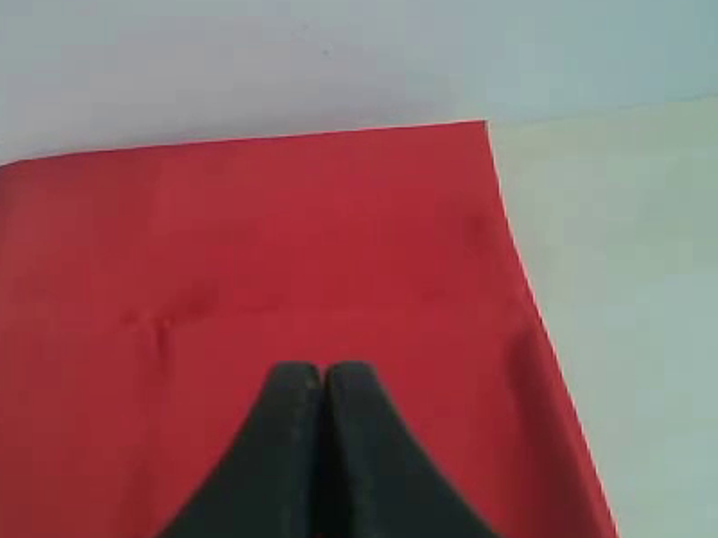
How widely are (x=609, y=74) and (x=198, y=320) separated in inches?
12.60

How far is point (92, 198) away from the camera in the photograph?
52.6cm

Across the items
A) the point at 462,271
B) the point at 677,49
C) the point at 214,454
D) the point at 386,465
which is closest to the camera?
the point at 386,465

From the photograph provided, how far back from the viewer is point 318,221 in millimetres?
516

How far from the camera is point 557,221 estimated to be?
54.6 centimetres

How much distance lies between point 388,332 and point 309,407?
36.9 centimetres

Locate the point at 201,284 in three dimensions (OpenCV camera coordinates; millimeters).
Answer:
(-87, 8, 491)

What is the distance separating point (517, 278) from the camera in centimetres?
49.0

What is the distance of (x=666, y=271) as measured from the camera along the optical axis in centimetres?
52.2

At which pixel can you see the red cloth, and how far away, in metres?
[248, 271], 0.496 metres

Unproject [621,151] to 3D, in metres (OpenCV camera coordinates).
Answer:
(0.173, -0.078, 0.591)

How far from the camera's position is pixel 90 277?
0.49 m

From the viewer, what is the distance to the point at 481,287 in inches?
19.17

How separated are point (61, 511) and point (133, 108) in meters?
0.24

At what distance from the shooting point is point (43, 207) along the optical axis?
51.8 cm

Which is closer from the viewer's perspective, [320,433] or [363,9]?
[320,433]

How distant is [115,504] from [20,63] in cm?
25.3
